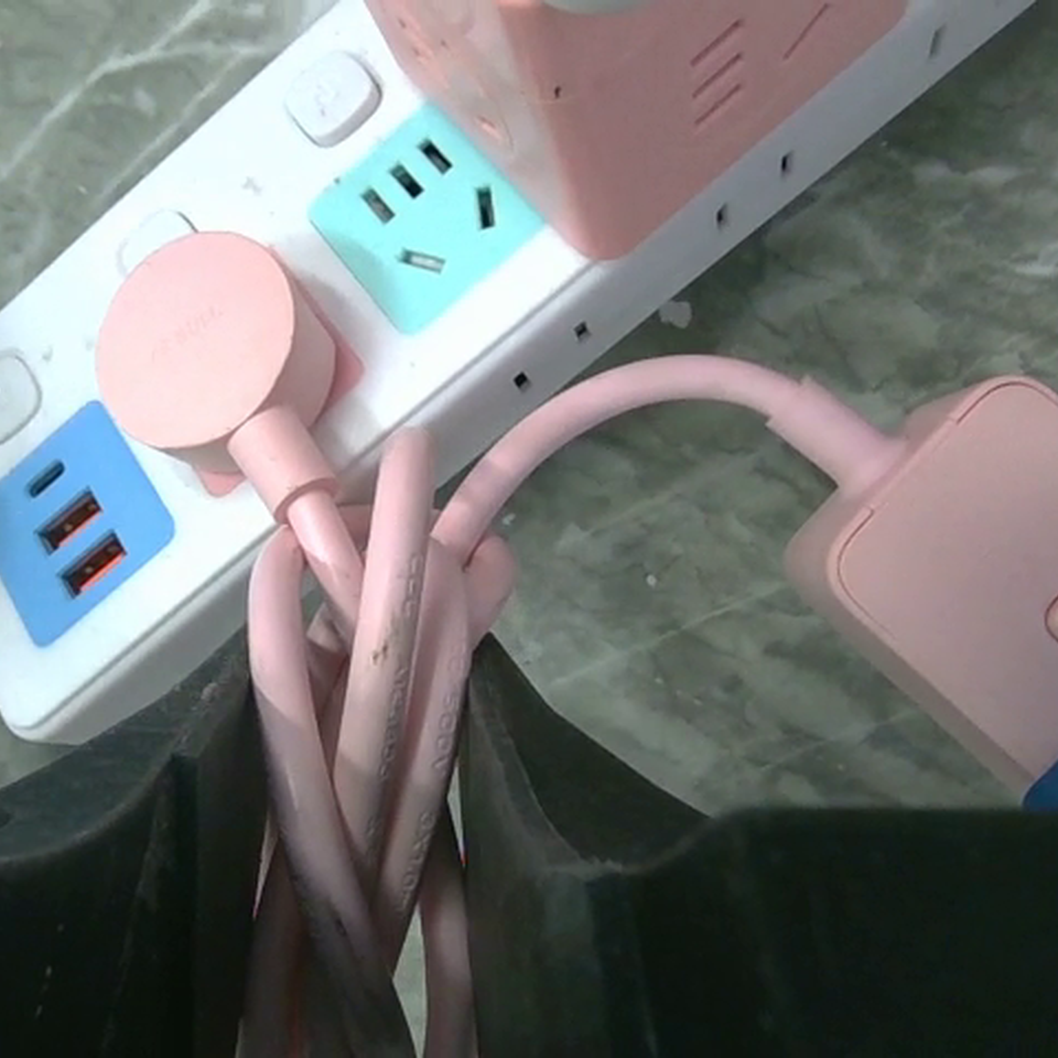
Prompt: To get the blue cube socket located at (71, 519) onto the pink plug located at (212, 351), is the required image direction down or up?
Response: up

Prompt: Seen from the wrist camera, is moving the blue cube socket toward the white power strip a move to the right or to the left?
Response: right

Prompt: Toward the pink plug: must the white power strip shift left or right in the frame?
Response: left

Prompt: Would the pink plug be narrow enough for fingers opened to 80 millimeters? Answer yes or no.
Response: yes

